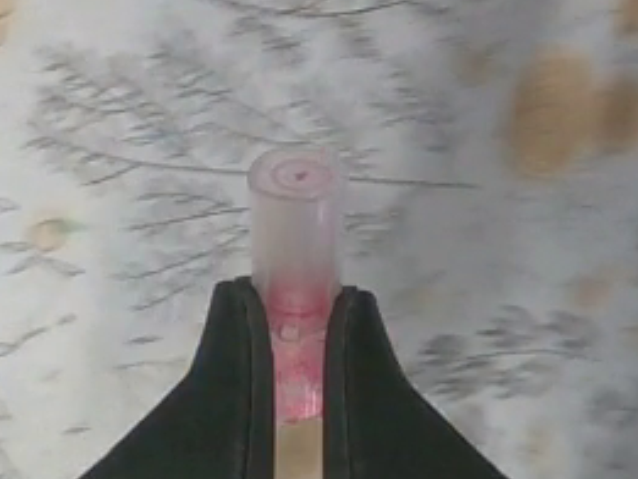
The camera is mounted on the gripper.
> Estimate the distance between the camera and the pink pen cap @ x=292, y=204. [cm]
12.7 centimeters.
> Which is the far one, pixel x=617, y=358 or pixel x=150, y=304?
Pixel x=617, y=358.
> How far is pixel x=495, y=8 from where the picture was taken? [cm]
32.6 centimeters.
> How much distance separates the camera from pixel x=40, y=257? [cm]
25.7 centimeters.
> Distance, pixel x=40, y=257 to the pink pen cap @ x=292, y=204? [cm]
14.6 centimeters.
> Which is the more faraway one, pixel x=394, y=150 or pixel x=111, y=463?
Pixel x=394, y=150.
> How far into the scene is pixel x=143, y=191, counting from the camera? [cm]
26.8 centimeters.
